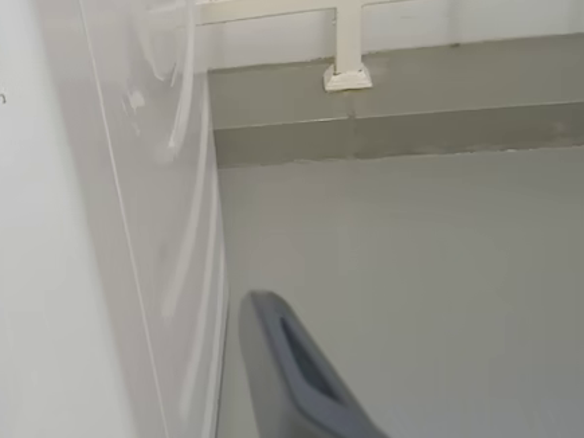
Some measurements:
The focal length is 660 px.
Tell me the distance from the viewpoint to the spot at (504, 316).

The spot at (504, 316) sits about 79.3 cm away.

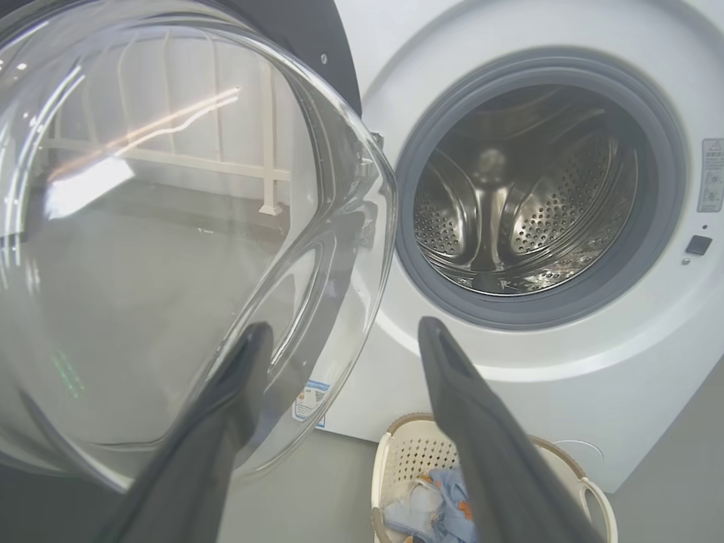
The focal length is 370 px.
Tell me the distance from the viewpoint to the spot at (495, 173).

The spot at (495, 173) sits about 71.7 cm away.

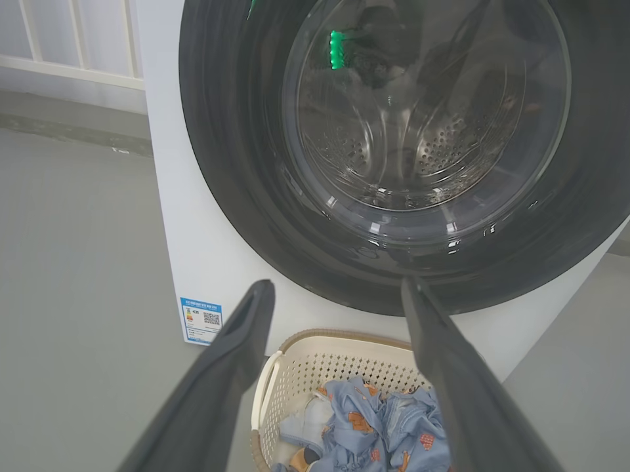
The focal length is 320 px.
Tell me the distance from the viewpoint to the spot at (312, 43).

The spot at (312, 43) sits about 31.3 cm away.

